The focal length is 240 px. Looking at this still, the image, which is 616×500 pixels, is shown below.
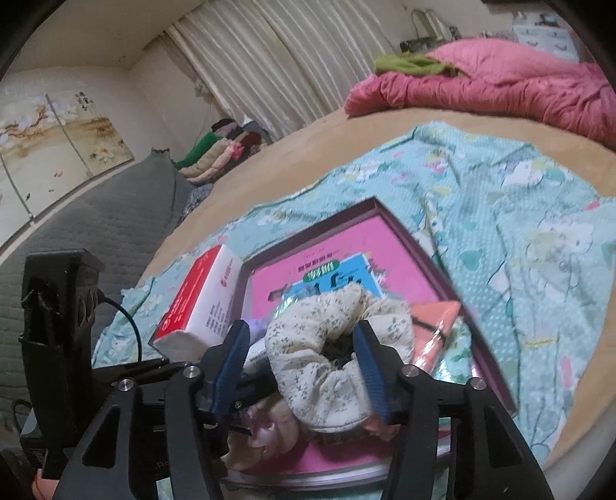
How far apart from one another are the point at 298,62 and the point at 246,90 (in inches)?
26.80

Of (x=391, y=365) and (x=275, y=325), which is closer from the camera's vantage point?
(x=391, y=365)

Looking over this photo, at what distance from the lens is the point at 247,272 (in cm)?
35.5

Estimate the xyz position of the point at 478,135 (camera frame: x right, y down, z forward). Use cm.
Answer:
(32.5, -23.8, 30.3)

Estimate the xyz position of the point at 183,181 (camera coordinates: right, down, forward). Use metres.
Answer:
(-0.969, -0.660, 1.668)

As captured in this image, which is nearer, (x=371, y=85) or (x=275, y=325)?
(x=275, y=325)

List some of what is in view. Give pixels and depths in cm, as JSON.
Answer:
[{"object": "orange packet", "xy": [439, 327], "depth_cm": 12.1}, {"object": "cream floral scrunchie", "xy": [339, 346], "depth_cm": 14.9}]

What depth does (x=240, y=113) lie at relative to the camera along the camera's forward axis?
2274 mm

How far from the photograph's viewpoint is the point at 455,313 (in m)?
0.124

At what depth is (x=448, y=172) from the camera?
30.0 cm

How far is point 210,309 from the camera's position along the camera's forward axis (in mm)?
258

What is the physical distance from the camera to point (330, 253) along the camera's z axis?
1.024 feet

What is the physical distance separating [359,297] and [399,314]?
0.028 meters

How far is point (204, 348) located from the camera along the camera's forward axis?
229 mm

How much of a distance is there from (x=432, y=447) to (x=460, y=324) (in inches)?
4.74

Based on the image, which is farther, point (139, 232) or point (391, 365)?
point (139, 232)

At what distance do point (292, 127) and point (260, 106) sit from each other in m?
0.460

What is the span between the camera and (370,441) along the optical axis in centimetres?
12.9
